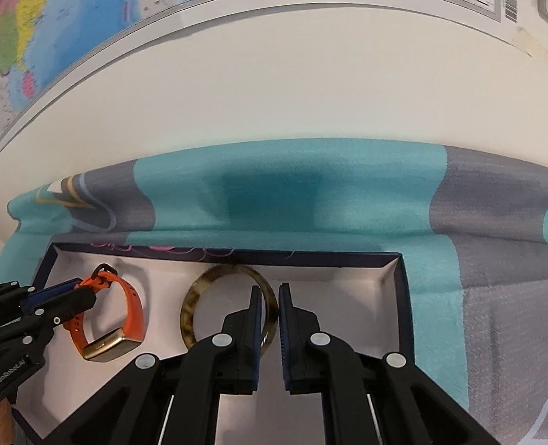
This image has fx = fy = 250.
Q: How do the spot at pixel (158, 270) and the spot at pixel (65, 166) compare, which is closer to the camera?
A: spot at pixel (158, 270)
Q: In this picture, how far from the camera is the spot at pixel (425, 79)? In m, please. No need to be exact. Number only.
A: 0.11
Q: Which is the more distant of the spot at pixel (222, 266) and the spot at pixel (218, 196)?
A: spot at pixel (218, 196)
